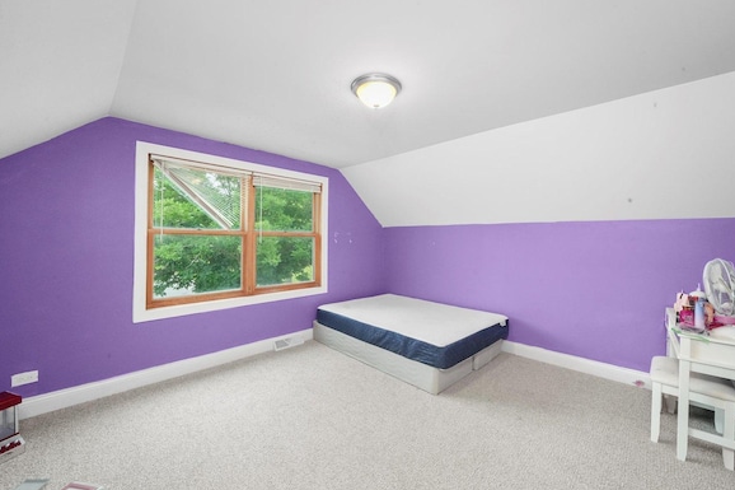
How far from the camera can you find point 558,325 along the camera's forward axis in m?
3.21

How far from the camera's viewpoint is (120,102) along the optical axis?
2.35m

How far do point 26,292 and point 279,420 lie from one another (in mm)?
2062

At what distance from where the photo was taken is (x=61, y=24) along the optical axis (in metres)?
1.25

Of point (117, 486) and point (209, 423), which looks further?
point (209, 423)

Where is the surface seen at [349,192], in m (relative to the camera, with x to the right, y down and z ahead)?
(-0.26, -0.76, 4.47)

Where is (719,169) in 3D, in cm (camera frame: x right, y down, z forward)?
(258, -55, 217)

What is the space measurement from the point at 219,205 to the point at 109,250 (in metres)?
1.03

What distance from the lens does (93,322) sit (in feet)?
8.54

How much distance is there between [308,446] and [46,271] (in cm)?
233

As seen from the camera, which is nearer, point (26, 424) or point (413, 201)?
point (26, 424)

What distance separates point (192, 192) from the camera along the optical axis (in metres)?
3.21

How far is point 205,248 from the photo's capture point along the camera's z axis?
11.1 feet

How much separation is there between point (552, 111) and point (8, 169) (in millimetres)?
4001

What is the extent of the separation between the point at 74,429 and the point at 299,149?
2.92 m

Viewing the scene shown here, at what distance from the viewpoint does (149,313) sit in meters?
2.86

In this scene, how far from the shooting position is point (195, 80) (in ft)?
6.62

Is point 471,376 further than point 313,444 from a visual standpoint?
Yes

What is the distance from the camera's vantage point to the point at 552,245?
3.26 m

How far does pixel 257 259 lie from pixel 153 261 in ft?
3.24

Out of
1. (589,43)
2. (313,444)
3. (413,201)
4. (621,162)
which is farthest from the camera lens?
(413,201)

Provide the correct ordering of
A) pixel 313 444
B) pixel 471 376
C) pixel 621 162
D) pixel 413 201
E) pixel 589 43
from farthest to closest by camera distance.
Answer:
pixel 413 201 > pixel 471 376 > pixel 621 162 > pixel 313 444 > pixel 589 43

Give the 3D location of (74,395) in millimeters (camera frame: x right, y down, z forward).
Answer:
(-2270, 1161, 2511)
